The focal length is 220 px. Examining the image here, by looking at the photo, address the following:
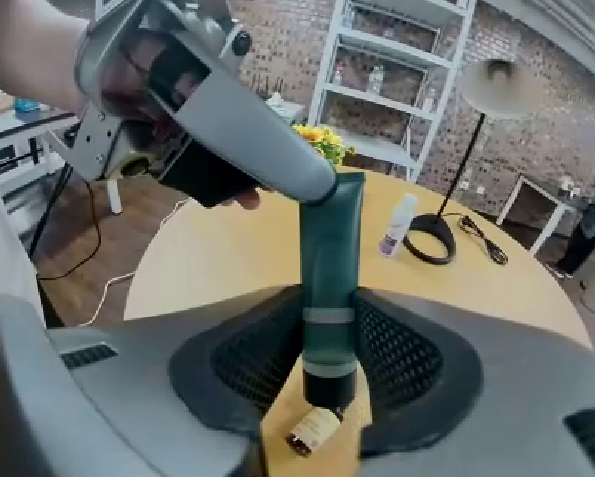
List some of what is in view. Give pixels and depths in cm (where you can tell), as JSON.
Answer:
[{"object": "dark green tube", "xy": [330, 251], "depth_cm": 10.5}, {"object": "small brown bottle", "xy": [313, 430]}]

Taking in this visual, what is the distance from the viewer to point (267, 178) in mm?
91

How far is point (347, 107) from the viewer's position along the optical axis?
1.954m

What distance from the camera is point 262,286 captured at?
1.186 feet

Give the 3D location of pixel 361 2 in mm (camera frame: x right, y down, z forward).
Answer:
(513, -2072, 1208)

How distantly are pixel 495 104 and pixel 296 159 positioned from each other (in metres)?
0.447

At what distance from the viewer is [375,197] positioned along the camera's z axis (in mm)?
655

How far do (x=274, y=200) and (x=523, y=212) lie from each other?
11.233 ft

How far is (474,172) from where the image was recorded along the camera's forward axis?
1.994 metres

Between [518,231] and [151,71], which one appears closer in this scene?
[151,71]

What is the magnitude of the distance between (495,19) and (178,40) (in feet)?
9.668

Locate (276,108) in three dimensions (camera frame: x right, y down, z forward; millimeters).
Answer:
(-192, -971, 1514)

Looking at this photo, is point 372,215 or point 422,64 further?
point 422,64

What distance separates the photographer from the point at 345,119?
203.1cm

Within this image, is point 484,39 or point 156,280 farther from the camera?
point 484,39

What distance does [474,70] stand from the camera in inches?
8.76

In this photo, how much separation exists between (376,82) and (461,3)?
0.914m

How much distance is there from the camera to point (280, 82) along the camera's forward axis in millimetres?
1950
